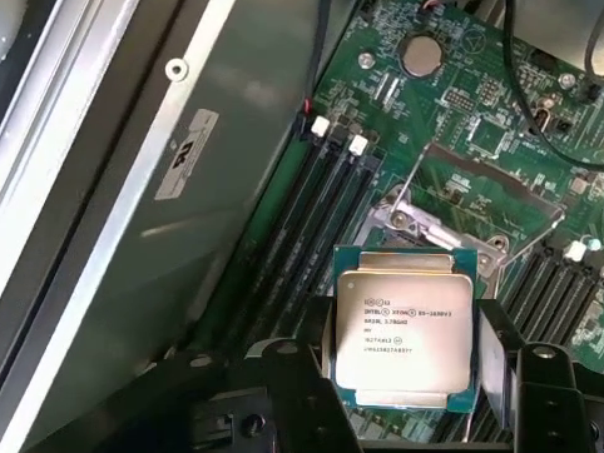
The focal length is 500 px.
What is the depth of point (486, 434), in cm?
25.0
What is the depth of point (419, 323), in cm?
13.6
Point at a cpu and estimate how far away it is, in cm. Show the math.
Location: (404, 324)
Edge pixels: (400, 248), (401, 409)
Size in pixels = √((401 - 400)² + (409 - 248)²) = 161 px
Real size ≈ 4.4 cm
Depth = focal length × real size / size in pixels = 500 × 4.4 / 161 = 13.7 cm
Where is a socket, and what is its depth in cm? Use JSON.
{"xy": [468, 198], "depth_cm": 25.1}
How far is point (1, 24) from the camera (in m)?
0.27
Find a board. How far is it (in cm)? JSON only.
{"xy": [504, 113], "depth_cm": 24.9}
